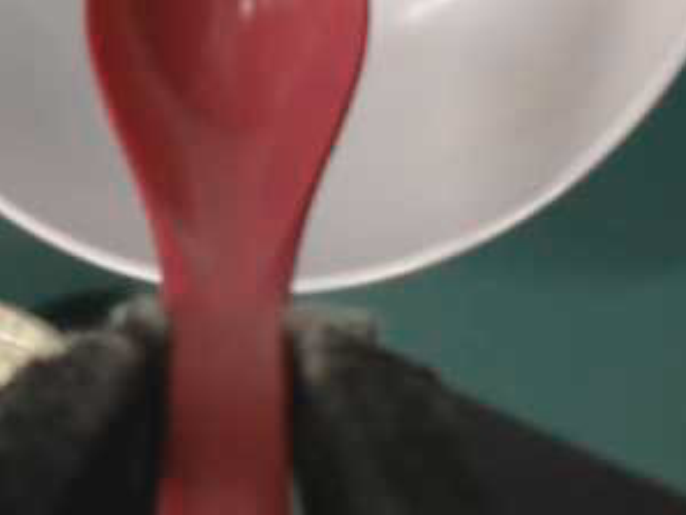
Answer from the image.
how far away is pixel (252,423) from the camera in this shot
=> 157 mm.
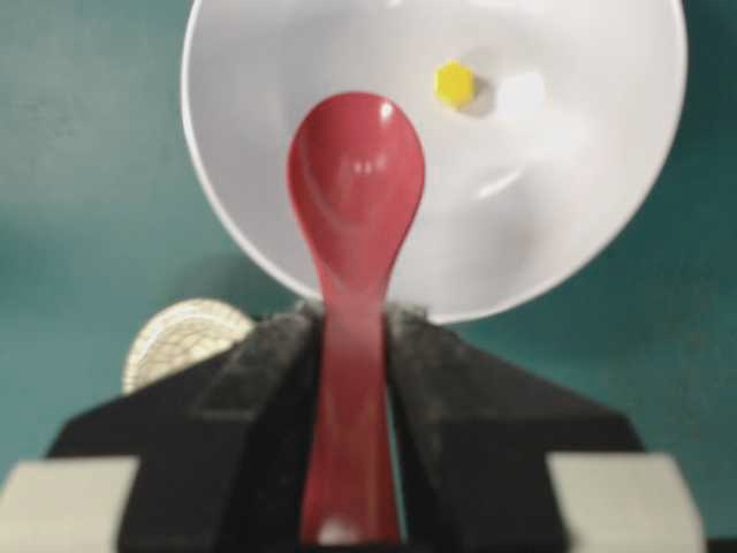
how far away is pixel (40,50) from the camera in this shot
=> 323 mm.
